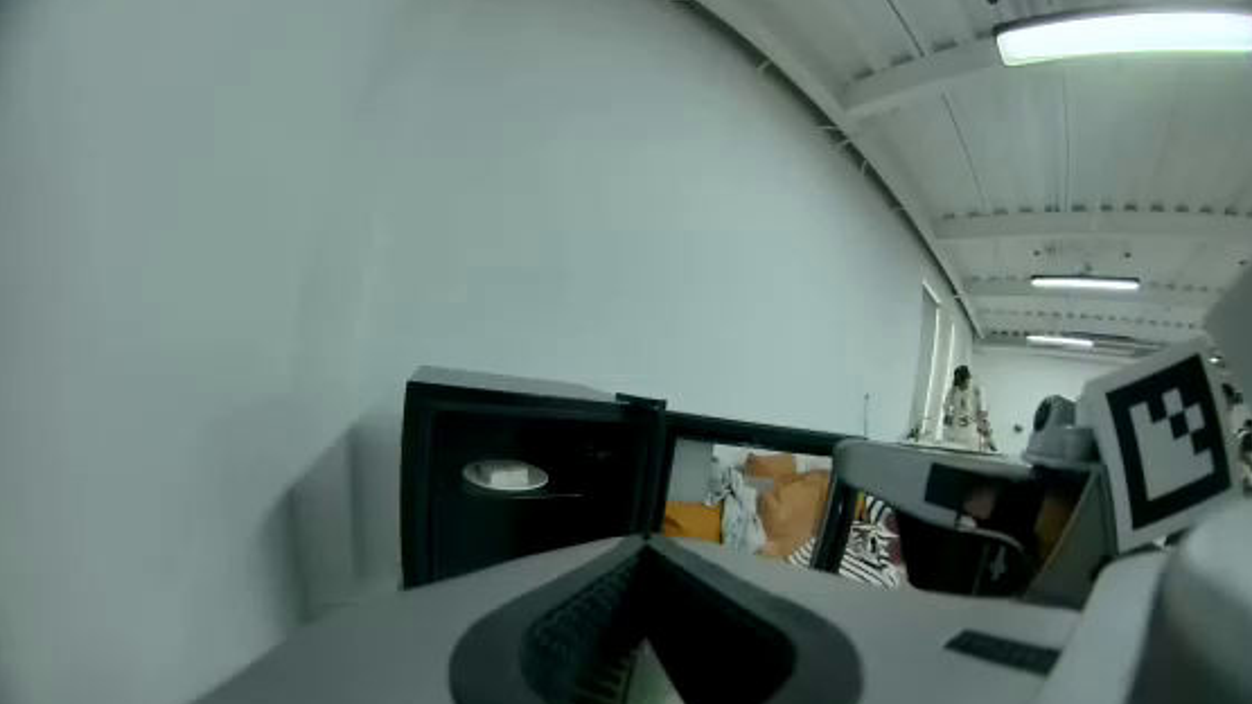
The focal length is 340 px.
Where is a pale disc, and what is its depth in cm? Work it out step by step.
Location: (506, 474)
Edges: (463, 476), (547, 476)
Apparent size = 547 - 463 = 84 px
True size: about 14.2 cm
Depth = focal length * true size / apparent size = 340 * 14.2 / 84 = 57.5 cm
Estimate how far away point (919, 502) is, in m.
0.13
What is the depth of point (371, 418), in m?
0.68
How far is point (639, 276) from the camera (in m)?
1.04
